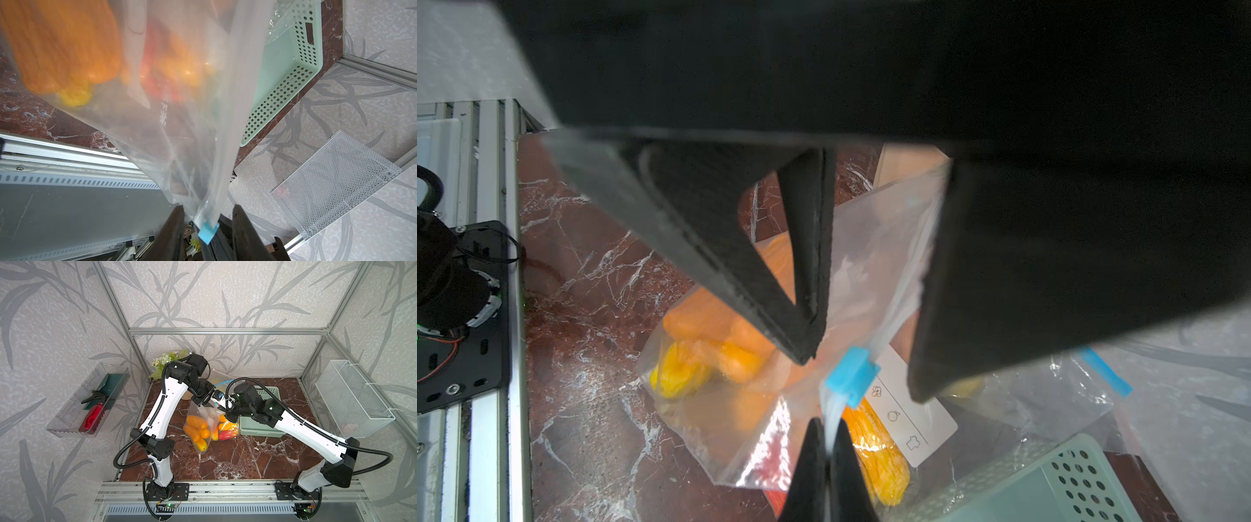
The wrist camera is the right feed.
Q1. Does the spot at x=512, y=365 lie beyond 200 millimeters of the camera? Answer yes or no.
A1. Yes.

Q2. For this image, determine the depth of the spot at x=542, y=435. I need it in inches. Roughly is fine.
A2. Approximately 12 inches.

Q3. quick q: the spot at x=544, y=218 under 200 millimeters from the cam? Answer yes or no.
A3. No.

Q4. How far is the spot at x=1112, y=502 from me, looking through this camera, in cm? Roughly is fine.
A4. Approximately 34 centimeters.

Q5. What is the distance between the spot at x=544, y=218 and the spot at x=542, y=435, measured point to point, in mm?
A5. Approximately 257 millimeters.

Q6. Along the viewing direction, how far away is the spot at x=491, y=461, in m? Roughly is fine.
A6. Approximately 0.29 meters.

